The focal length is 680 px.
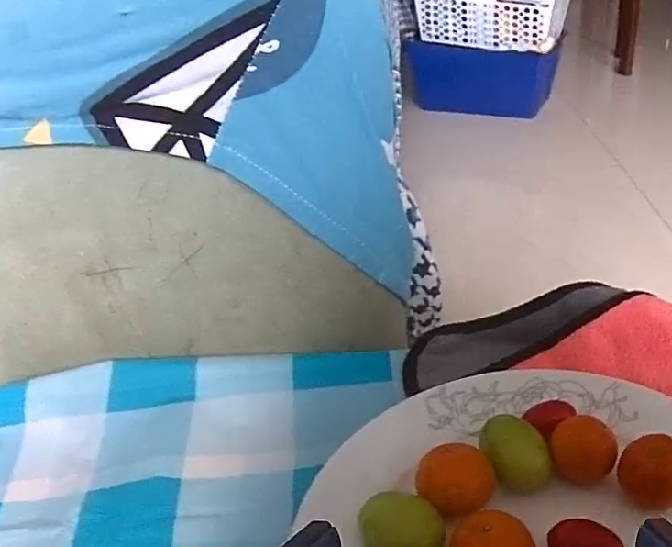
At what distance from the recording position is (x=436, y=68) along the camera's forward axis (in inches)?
68.22

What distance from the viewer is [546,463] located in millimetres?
266

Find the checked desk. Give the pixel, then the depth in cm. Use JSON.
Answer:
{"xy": [125, 452], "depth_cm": 34.8}

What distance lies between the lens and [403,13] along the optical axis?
5.679 ft

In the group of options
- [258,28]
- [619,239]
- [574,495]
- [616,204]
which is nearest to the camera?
[574,495]

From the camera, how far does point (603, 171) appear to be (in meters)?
1.397

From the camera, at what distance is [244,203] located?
1.176ft

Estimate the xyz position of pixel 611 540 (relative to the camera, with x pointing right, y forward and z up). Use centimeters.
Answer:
(10.1, 22.7, -9.9)

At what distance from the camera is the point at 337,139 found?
34.5 centimetres

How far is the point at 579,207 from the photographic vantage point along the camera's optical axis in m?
1.249

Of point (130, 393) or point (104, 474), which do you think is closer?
point (104, 474)

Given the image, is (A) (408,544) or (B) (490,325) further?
(B) (490,325)

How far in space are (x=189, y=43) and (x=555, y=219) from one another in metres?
1.009

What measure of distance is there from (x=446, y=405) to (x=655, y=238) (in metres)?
0.968

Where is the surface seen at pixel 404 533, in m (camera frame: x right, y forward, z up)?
(0.024, 0.245, -0.098)

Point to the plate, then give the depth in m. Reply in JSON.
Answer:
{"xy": [345, 470], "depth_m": 0.292}

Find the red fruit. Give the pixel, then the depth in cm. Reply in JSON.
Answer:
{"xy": [585, 545], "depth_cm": 22.5}

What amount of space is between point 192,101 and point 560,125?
4.928 ft

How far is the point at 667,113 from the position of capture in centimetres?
174.2

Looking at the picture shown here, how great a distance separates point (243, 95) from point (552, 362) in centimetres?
20.5
